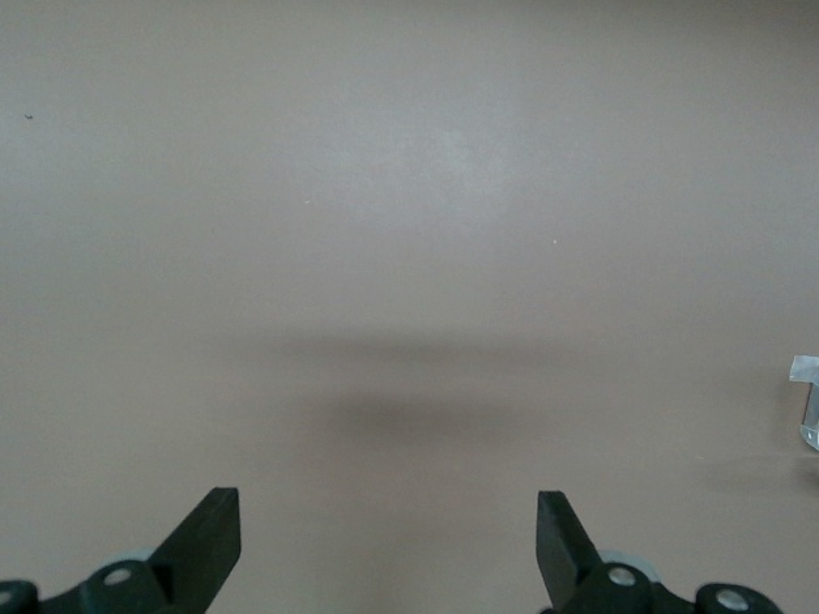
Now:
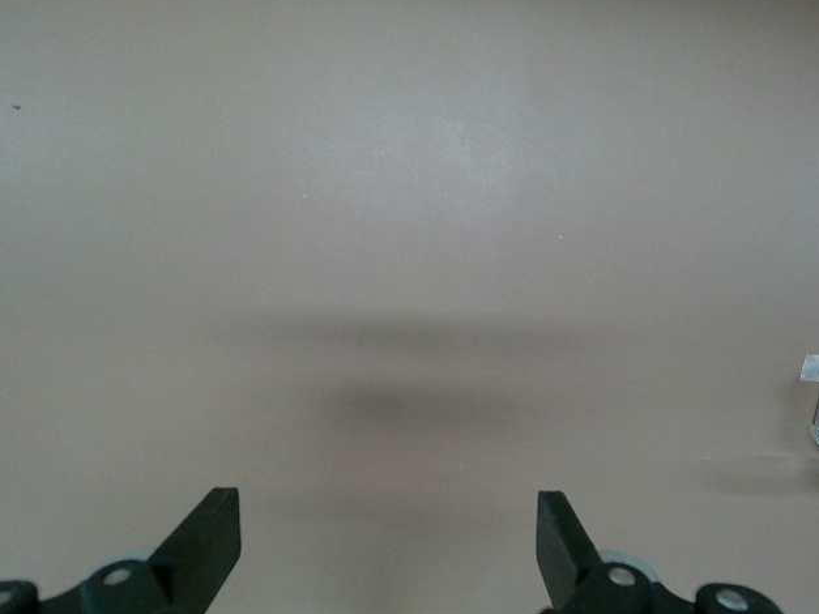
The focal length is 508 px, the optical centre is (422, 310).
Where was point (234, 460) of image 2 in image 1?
[235, 461]
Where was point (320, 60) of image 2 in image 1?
[322, 72]
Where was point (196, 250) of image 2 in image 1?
[200, 254]
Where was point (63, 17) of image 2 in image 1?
[75, 31]
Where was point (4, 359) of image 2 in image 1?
[10, 362]
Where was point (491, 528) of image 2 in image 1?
[489, 529]
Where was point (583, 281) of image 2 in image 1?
[577, 284]
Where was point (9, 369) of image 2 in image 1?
[15, 371]
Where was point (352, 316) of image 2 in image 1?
[352, 319]
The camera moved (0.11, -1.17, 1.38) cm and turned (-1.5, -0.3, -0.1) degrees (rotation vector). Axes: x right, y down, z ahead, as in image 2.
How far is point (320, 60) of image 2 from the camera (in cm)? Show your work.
In image 1: (322, 72)
Lens distortion: small
With the camera's turn undone = (322, 72) rotated by (1.5, 0.3, 0.1) degrees = (324, 56)
Shift in x = 324 - 320 = 4 px, too small to triangulate
Estimated depth ≈ 51.3 cm
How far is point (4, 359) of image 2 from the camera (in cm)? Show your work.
In image 1: (10, 362)
Lens distortion: small
With the camera's turn undone = (10, 362) rotated by (1.5, 0.3, 0.1) degrees = (15, 348)
Shift in x = 15 - 4 = 11 px
Pixels from centre = 15 - 422 = -407 px
Depth = (focal length · move right - pixels from centre · move ahead) / shift = (508 · 0.11 - (-407) · 1.38) / 11 = (55.88 - (-561.66)) / 11 = 617.54 / 11 = 56.1 cm
